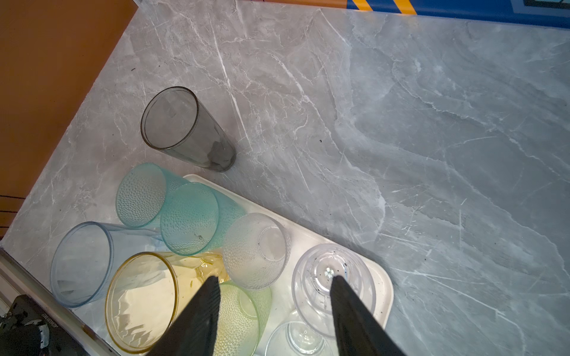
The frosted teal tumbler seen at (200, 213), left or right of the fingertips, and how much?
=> 3.4 in to the left
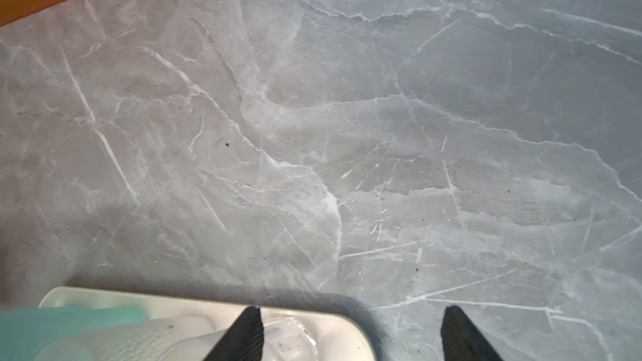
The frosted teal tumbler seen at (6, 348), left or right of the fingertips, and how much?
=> 8.8 in to the left
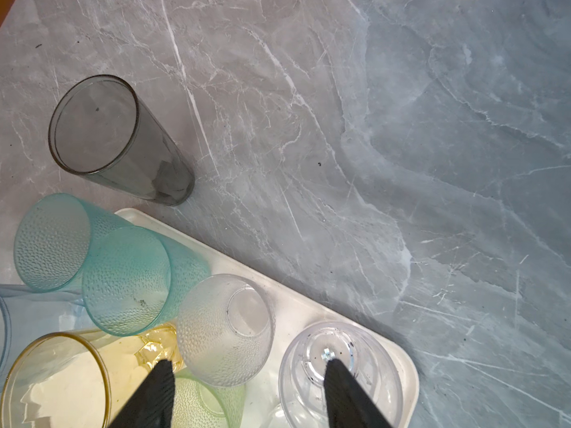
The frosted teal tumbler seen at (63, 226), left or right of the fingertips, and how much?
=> 6.3 in to the left
